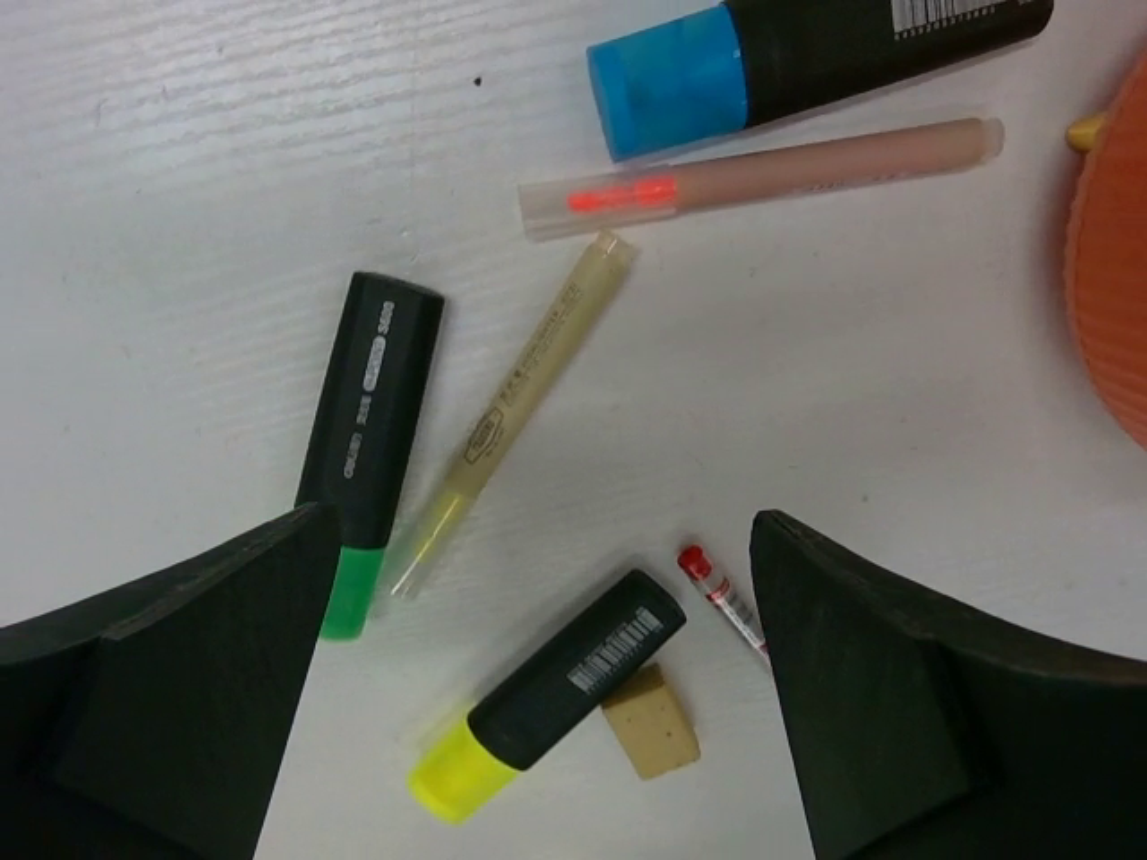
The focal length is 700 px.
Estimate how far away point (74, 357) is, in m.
0.19
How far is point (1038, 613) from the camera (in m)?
0.22
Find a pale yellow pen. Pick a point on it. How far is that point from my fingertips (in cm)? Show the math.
Where the fingertips would meet: pixel (540, 520), depth ≈ 14.9 cm
Pale yellow pen: pixel (599, 273), depth ≈ 17.8 cm
Forward = object depth − fingertip depth = 17.8 − 14.9 = 2.9 cm
Right of the fingertips ≈ 1.4 cm
Down from the fingertips ≈ -6.0 cm
Distance = √(forward² + right² + down²) = √(2.9² + 1.4² + (-6.0)²) = 6.8 cm
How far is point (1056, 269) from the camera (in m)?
0.18
